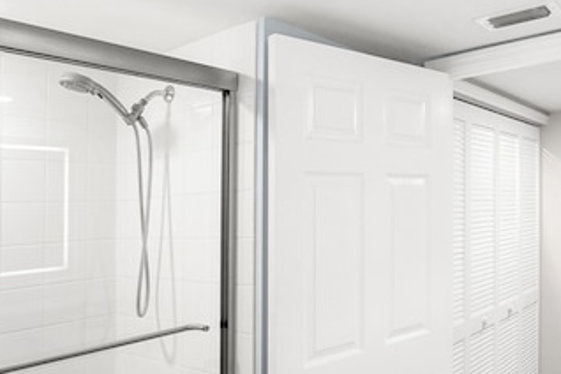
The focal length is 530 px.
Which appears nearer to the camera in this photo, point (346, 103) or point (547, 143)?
point (346, 103)

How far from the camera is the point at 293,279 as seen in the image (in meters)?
1.79

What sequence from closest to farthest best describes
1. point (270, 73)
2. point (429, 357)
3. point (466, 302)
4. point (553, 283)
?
point (270, 73) → point (429, 357) → point (466, 302) → point (553, 283)

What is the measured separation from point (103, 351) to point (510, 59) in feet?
6.35

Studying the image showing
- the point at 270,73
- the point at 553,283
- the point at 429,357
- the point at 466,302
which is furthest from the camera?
the point at 553,283

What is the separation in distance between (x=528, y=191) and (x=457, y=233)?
1.16 meters

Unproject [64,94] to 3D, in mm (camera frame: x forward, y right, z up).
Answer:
(1717, -630, 272)

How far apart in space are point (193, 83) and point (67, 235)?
0.64 metres

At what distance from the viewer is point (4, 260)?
1.64 meters

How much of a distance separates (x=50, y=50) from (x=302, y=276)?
990 millimetres

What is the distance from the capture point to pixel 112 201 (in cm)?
188

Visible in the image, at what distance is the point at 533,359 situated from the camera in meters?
3.54

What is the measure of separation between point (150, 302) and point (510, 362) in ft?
7.86

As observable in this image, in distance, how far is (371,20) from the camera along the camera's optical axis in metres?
2.00

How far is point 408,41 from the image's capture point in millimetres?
2240

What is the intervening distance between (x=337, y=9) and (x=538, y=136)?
244cm

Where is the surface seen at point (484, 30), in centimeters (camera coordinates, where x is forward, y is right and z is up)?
(205, 81, 62)

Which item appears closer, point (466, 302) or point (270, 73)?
point (270, 73)

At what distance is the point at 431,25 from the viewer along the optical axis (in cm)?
203

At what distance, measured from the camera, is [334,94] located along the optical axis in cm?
192

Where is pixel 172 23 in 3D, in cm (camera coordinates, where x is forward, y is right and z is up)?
(212, -39, 61)

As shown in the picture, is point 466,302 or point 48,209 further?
point 466,302

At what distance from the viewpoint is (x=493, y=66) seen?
2.25m
